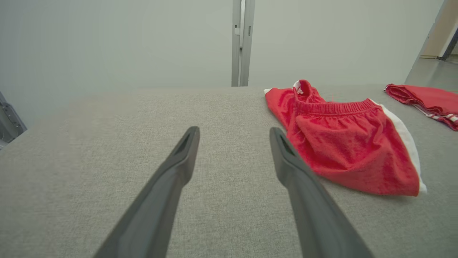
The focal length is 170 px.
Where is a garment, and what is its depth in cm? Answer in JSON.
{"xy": [350, 138], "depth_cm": 20.1}
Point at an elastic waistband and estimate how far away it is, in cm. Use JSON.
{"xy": [325, 108], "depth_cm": 23.6}
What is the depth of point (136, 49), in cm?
68.7
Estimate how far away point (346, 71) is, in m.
0.865
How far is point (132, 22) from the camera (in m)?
0.638
